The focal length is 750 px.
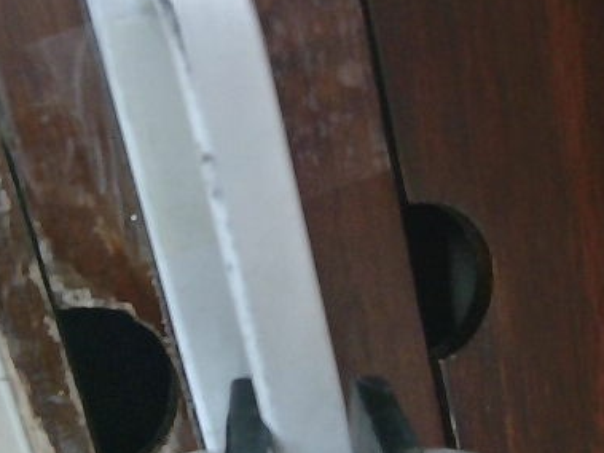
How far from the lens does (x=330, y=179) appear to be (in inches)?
6.46

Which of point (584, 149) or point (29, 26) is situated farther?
point (584, 149)

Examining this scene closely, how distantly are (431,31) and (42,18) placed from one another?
84 millimetres

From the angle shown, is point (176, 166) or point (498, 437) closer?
point (176, 166)

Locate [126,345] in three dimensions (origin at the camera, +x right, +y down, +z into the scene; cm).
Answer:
(-3.6, 2.5, 15.3)

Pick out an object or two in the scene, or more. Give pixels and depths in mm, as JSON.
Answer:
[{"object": "handle", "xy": [207, 152], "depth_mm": 118}]

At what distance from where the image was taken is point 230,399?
140mm

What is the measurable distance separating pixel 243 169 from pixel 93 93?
1.69 inches

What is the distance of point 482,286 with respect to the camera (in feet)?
0.595

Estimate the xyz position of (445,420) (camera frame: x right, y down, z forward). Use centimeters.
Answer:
(3.5, 4.7, 18.2)

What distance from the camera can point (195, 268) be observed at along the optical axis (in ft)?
0.481

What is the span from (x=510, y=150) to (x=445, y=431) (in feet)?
0.227

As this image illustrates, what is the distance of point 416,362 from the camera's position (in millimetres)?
177

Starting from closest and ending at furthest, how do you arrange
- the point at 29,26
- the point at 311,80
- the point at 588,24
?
the point at 29,26
the point at 311,80
the point at 588,24

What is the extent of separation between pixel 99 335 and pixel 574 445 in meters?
0.126

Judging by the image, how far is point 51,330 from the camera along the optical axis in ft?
0.482

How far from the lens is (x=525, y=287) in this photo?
0.186 meters

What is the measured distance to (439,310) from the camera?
17.8 cm
